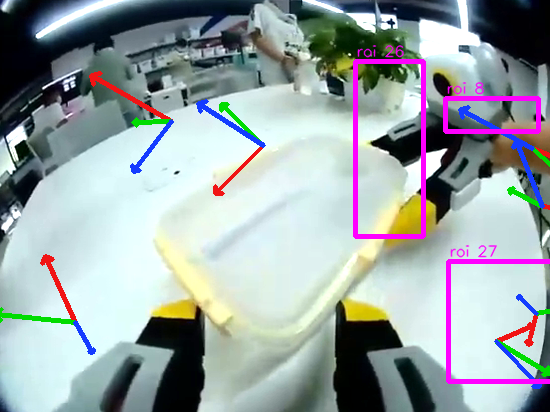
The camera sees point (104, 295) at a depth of 14 cm.
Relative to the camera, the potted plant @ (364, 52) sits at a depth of 41 cm.
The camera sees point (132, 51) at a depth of 299 cm.
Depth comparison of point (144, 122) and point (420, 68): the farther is point (144, 122).
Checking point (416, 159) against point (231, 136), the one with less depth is point (416, 159).
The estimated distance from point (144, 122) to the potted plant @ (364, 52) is 81 cm.
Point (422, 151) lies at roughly 18 cm from the camera.
